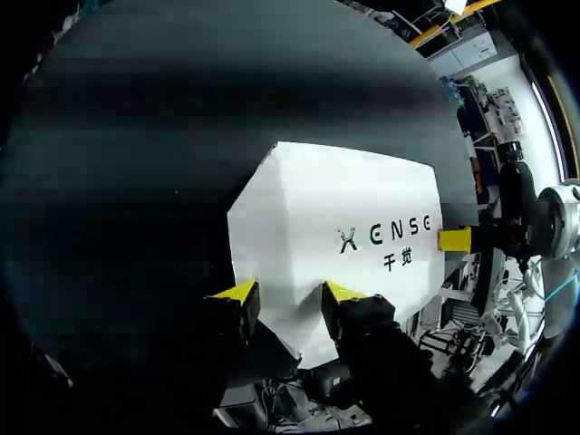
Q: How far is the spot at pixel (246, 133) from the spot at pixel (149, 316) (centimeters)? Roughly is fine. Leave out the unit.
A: 17
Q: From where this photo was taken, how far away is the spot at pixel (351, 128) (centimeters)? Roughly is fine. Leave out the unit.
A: 18
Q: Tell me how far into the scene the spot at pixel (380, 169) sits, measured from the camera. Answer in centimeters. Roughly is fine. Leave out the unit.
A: 14
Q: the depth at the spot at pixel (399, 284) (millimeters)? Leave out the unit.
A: 142
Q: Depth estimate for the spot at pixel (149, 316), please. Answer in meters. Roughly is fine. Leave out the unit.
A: 0.10
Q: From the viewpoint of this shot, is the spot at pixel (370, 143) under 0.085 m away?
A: no
